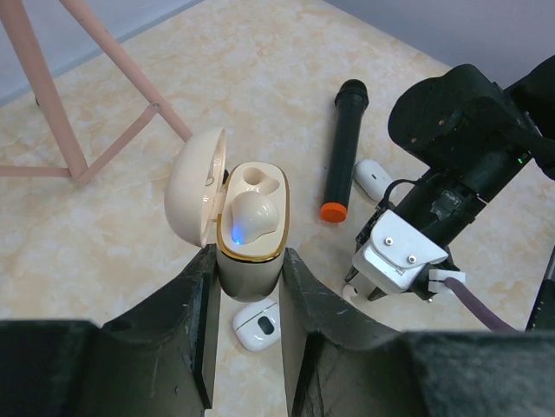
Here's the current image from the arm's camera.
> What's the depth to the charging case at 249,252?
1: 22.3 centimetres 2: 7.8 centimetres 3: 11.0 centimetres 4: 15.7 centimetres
3
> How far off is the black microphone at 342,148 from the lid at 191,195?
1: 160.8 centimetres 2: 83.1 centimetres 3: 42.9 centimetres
3
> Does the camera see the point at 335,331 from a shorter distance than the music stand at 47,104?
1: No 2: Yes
2
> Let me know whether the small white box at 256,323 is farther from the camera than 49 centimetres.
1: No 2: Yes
1
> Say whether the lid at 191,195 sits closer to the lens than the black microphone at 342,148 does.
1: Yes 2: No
1
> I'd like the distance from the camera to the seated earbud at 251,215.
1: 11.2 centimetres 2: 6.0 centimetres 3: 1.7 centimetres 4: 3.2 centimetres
1
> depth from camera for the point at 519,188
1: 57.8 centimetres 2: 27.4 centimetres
1
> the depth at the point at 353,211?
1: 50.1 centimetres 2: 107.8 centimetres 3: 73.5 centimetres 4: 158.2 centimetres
1
